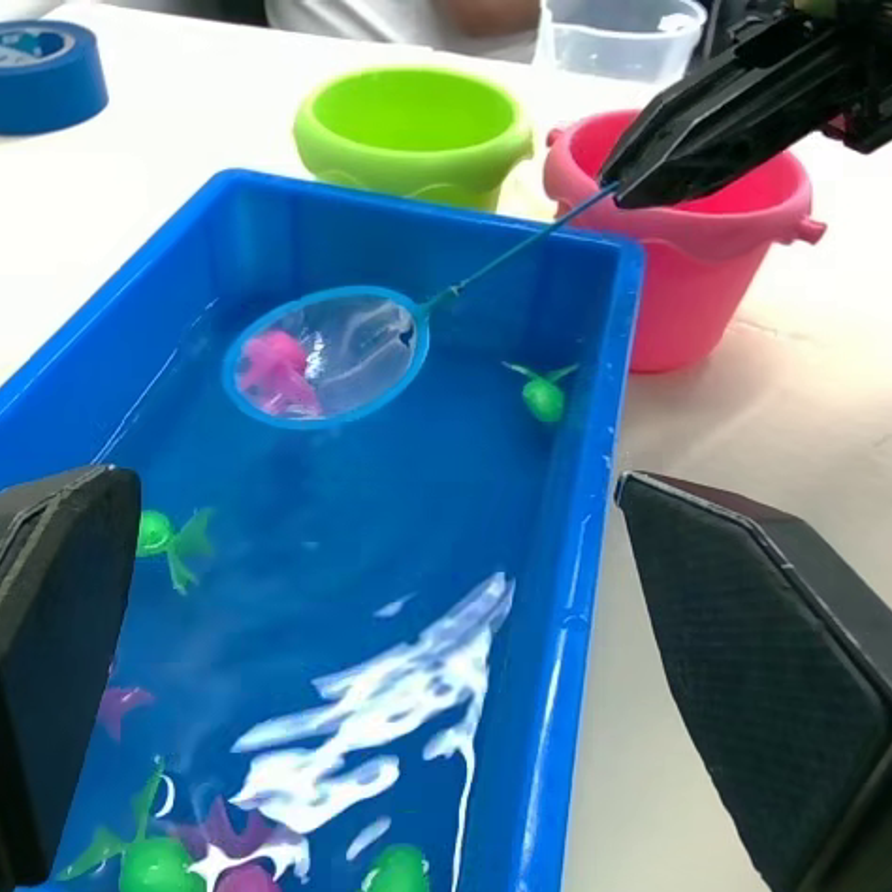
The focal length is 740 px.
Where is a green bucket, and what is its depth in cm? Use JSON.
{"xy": [422, 132], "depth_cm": 41.7}
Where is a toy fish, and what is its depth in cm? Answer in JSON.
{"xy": [542, 394], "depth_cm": 32.1}
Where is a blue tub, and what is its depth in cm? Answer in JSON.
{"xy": [254, 239], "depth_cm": 35.2}
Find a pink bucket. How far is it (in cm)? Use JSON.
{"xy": [706, 245], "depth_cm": 29.4}
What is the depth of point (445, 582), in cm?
26.8
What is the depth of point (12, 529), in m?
0.07
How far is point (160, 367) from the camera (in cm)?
31.8
